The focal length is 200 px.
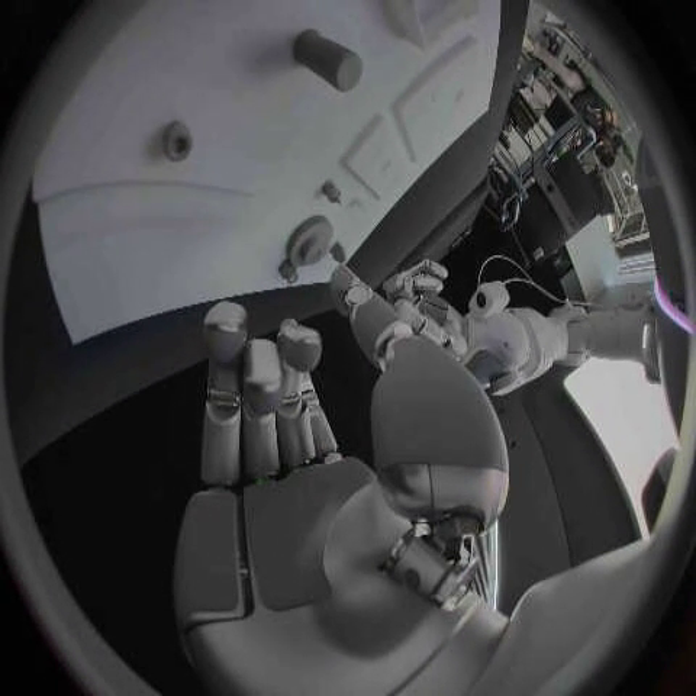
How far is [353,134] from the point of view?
12.8 cm

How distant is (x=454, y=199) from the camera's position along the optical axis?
0.478 m

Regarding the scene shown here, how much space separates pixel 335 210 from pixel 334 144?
0.082m

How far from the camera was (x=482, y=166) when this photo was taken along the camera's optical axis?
1.219ft

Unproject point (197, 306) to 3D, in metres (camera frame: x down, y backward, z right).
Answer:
(-0.035, -0.173, -0.154)

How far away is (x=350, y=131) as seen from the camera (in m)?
0.124

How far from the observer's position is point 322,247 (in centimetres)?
22.0

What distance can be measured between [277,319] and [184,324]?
193 millimetres

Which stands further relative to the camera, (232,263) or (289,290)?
(289,290)

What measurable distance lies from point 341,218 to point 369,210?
57 mm

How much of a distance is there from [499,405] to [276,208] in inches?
105.37

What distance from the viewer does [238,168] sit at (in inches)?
3.59

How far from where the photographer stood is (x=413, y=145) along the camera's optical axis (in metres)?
0.178

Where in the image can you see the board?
[174,218]

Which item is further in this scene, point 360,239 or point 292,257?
point 360,239

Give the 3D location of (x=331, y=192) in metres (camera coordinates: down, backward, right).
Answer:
(-0.118, -0.163, -0.010)

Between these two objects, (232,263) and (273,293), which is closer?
(232,263)

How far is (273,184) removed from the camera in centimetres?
12.7
